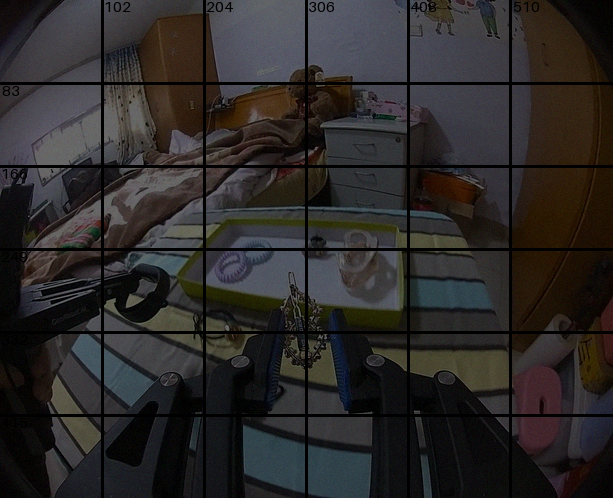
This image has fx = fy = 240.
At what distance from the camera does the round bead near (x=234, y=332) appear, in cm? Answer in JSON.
{"value_cm": 23.3}

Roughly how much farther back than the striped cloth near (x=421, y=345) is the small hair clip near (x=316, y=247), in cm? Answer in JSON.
{"value_cm": 11.6}

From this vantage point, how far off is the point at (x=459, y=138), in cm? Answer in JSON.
{"value_cm": 95.9}

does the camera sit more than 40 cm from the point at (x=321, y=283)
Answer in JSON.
{"value": false}

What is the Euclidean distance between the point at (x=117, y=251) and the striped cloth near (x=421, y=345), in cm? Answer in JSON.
{"value_cm": 73.2}

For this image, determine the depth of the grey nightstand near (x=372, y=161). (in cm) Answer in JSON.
{"value_cm": 93.2}

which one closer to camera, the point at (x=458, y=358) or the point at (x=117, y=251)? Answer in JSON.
{"value": "point at (x=458, y=358)"}

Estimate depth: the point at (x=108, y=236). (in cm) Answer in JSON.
{"value_cm": 60.9}

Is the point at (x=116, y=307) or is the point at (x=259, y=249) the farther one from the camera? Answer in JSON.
{"value": "point at (x=259, y=249)"}

